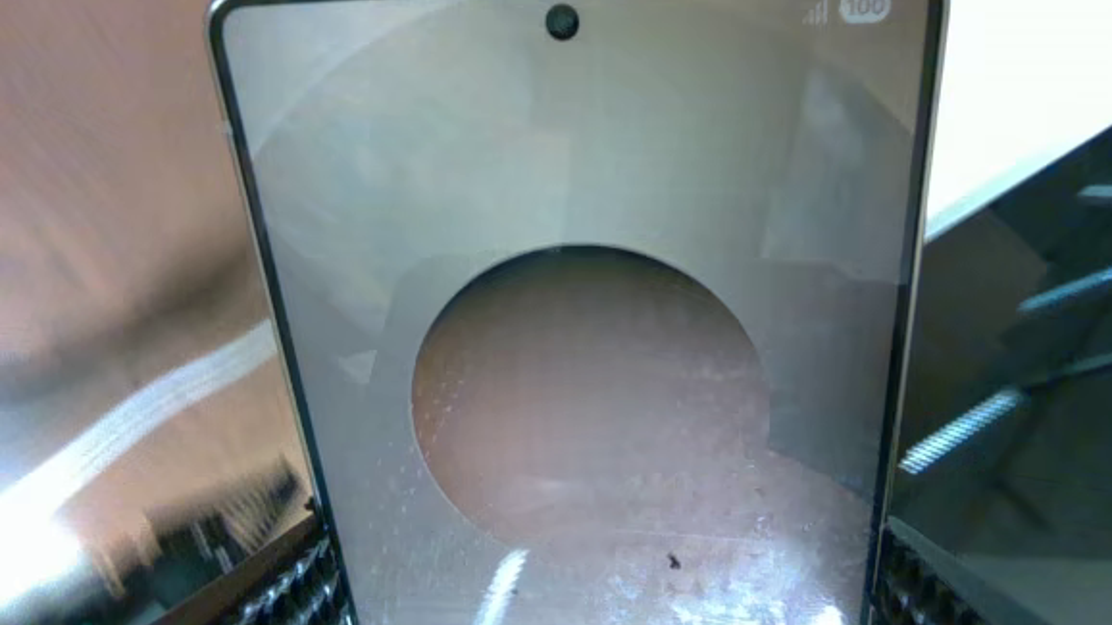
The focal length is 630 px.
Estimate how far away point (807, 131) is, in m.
0.070
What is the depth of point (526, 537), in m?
0.085
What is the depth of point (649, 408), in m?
0.080
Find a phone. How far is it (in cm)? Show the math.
Location: (583, 174)
Edges: (278, 325), (907, 325)
Apparent size = 907 - 278 = 629 px
True size ≈ 7.7 cm
Depth = focal length × true size / apparent size = 630 × 7.7 / 629 = 7.7 cm
